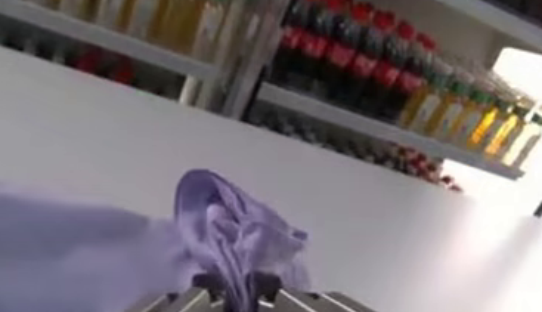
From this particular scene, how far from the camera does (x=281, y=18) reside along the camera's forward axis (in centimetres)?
98.3

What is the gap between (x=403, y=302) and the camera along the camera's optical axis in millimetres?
394

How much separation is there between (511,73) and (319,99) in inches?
31.54

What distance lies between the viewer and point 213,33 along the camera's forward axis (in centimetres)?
108.1

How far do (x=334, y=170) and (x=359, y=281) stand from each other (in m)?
0.219

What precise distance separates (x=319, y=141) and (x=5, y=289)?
4.090 ft

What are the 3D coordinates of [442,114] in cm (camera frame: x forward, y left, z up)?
(135.4, -44.5, 10.8)

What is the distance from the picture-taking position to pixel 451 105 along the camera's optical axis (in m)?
1.344

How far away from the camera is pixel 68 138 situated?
1.256ft

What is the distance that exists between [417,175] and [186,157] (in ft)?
3.837

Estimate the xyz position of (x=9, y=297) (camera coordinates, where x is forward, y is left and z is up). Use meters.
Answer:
(0.237, 0.136, -0.074)

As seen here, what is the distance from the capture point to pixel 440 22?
1643 millimetres

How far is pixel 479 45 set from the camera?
5.656ft

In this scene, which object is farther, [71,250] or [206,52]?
[206,52]

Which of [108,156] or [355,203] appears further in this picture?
[355,203]

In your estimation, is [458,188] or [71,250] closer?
[71,250]

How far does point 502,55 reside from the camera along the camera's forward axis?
1724mm

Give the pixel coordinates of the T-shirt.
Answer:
[229, 226]
